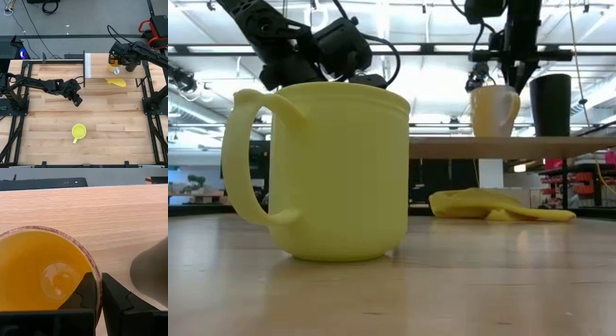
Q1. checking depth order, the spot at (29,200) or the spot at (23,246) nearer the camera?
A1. The spot at (23,246).

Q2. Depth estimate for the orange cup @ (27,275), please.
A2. 13.6 cm.

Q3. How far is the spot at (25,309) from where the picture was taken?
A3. 12.5 cm.

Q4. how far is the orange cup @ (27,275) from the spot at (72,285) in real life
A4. 4.3 cm.

